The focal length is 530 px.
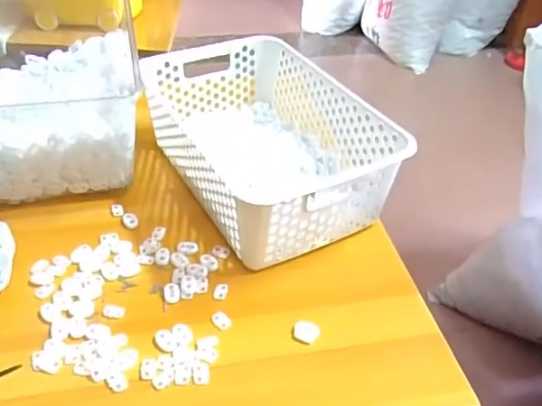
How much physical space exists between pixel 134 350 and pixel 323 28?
2.001 metres

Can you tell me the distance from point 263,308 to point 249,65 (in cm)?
36.3

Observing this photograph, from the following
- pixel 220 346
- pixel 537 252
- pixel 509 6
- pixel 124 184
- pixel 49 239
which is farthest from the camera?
pixel 509 6

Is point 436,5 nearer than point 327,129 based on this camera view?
No

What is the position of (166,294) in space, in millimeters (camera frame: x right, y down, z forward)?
(-103, 90, 515)

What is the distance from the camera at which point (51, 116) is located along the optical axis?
631mm

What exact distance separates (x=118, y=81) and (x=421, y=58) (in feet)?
5.180

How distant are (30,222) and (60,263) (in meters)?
0.075

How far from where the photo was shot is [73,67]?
2.365ft

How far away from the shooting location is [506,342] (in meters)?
1.070

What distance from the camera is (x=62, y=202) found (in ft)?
1.999

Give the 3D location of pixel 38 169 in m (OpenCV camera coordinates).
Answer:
(-0.253, -0.037, 0.563)

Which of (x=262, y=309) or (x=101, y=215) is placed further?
(x=101, y=215)

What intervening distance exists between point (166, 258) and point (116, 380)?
142 mm

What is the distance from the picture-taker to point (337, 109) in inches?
24.78

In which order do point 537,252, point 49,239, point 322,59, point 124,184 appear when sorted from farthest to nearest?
point 322,59, point 537,252, point 124,184, point 49,239

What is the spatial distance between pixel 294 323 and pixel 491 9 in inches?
76.32

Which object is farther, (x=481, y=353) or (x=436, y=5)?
(x=436, y=5)

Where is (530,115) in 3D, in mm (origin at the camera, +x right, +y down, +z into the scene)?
(496, -167, 1022)

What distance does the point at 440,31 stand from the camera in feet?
6.560

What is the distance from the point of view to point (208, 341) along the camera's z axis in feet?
1.560

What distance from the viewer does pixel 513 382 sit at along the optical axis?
41.63 inches

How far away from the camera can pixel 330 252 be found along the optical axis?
1.854 feet
